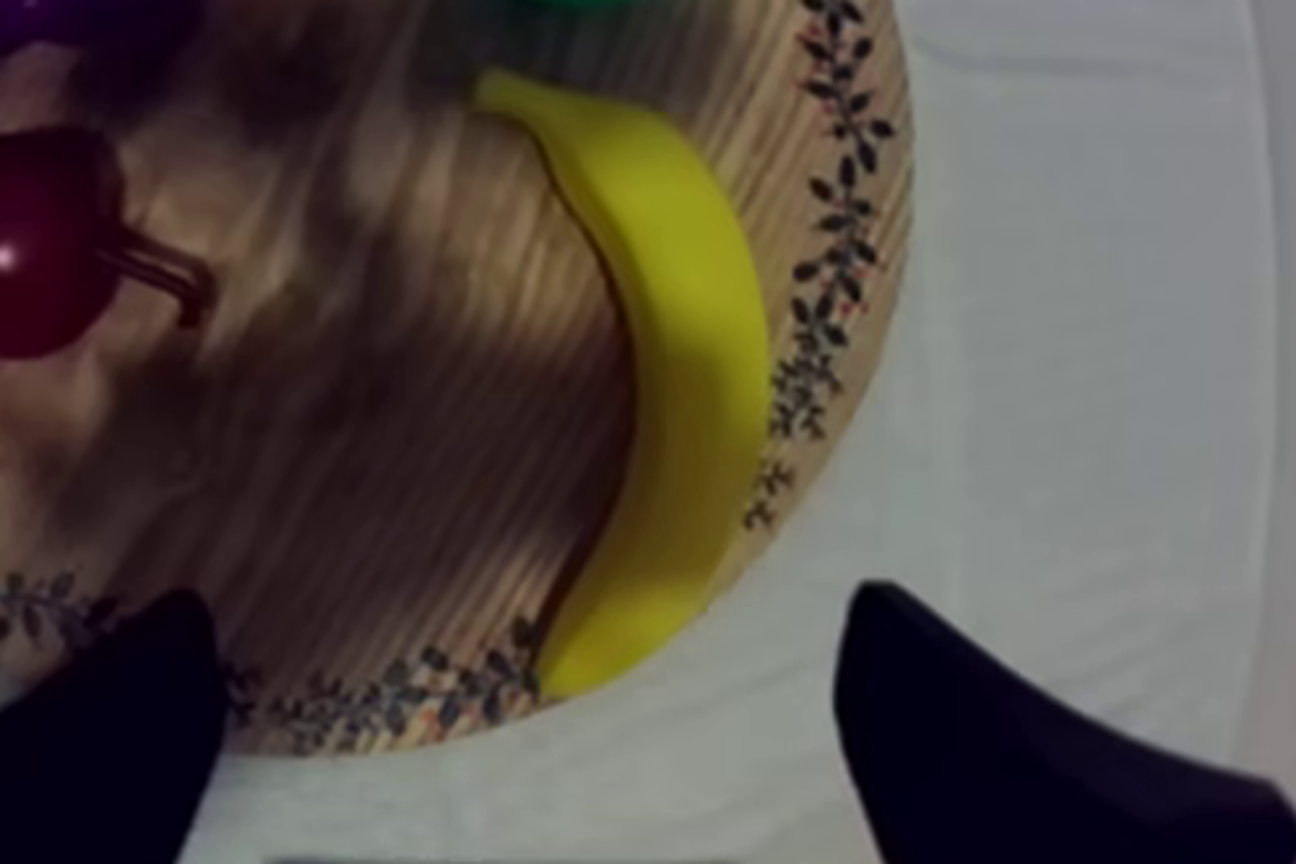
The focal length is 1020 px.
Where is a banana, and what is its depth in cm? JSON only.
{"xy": [636, 178], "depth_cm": 21.6}
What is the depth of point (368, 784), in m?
0.252
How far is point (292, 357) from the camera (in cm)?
22.6
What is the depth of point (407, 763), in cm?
25.5
